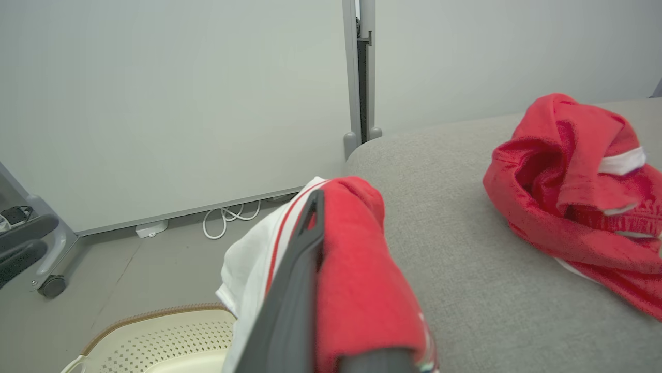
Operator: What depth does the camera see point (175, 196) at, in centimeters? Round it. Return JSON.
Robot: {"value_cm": 78}
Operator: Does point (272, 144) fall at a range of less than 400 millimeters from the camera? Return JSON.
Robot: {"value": false}
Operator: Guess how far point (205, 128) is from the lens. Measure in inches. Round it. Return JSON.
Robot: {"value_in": 27}
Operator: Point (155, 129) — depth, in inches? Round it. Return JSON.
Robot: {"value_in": 26}
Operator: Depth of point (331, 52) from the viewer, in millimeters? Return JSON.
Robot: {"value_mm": 629}
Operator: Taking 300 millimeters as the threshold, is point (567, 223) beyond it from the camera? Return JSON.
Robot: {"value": false}
